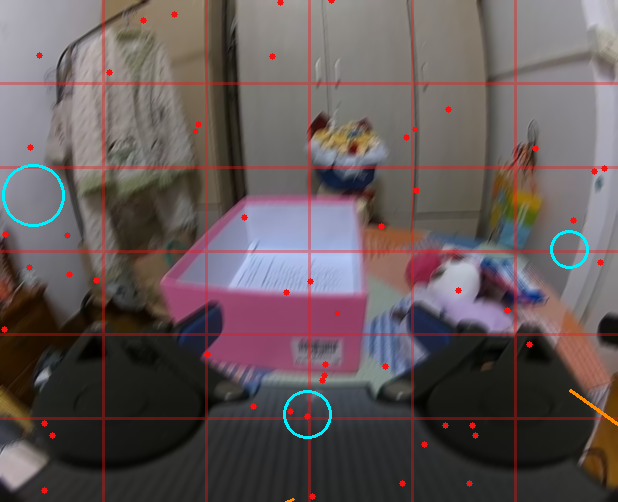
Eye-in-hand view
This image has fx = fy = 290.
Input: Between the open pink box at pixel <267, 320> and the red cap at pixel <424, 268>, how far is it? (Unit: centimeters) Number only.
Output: 27.1
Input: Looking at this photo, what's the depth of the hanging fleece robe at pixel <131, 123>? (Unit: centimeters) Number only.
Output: 82.6
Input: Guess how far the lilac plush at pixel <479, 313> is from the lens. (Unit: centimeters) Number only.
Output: 30.9
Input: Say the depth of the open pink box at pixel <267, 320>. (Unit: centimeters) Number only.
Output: 25.7
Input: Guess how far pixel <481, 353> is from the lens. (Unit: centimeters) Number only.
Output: 7.7
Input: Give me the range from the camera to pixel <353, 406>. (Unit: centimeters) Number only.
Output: 5.3
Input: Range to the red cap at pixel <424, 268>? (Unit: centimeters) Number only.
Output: 42.0
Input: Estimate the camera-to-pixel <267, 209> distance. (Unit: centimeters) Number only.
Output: 51.9
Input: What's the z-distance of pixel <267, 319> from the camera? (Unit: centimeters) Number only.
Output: 25.7
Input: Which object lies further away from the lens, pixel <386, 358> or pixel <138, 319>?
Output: pixel <138, 319>
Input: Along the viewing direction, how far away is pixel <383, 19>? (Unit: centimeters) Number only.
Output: 87.2
